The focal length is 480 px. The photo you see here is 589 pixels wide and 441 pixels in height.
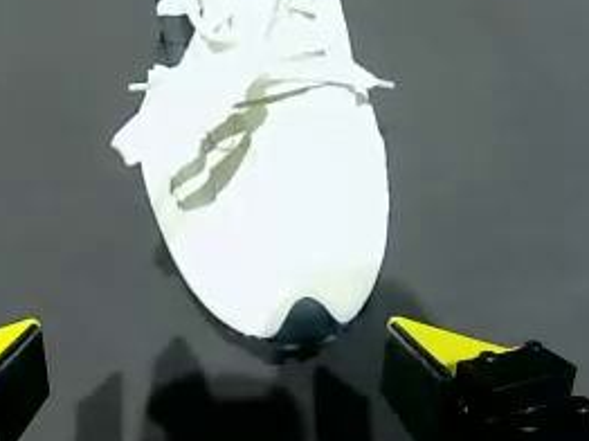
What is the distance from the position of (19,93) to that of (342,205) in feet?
0.706

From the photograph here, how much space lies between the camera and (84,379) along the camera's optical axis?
196 millimetres

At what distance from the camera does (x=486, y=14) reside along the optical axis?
0.280 m

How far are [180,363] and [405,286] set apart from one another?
4.21 inches

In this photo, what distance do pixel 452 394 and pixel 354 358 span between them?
116mm

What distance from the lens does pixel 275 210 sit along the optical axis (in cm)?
16.0

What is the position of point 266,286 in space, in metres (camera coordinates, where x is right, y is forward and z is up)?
(-0.009, 0.156, -0.022)

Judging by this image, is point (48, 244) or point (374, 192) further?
point (48, 244)

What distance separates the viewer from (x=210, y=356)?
0.203 metres

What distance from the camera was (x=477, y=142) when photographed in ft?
0.804

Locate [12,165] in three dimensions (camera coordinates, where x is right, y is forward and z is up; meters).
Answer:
(-0.157, 0.233, 0.028)

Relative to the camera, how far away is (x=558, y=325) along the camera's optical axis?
21.1cm

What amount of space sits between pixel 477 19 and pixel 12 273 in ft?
1.039

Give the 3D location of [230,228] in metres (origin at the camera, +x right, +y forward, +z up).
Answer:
(-0.022, 0.163, -0.003)

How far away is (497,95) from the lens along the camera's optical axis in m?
0.257

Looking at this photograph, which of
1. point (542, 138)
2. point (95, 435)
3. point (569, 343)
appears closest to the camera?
point (95, 435)

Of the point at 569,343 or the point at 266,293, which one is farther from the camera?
the point at 569,343

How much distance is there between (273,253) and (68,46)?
0.209m

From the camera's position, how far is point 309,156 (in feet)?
0.533

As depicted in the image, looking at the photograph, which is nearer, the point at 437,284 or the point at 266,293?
the point at 266,293

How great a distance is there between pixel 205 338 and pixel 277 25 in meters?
0.136

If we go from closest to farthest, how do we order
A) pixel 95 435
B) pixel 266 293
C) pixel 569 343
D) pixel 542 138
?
1. pixel 266 293
2. pixel 95 435
3. pixel 569 343
4. pixel 542 138

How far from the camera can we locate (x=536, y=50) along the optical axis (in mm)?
271
